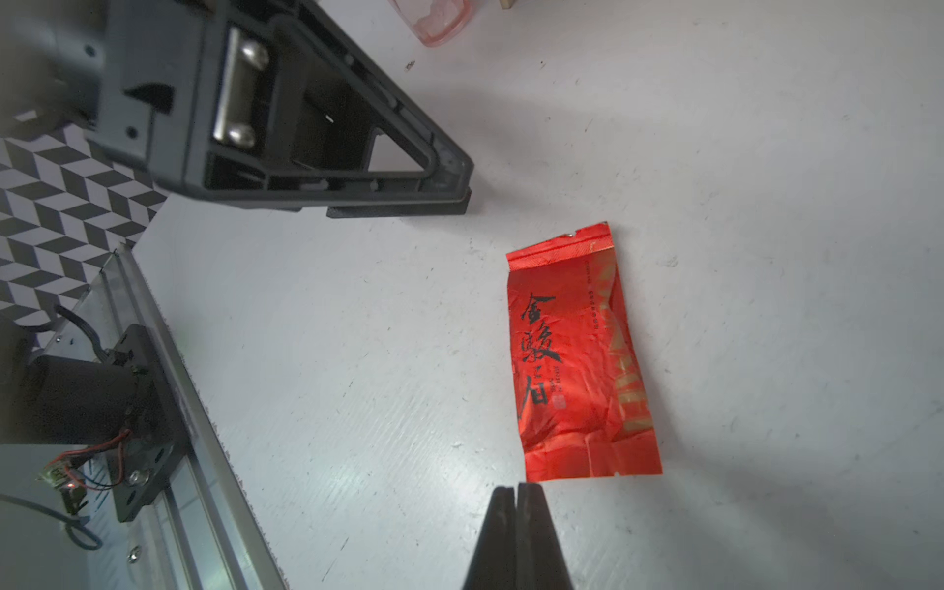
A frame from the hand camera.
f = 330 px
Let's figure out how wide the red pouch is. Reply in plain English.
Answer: The true width of the red pouch is 5.0 centimeters.
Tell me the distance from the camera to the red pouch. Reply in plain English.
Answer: From the viewpoint of this photo, the red pouch is 13.1 centimeters away.
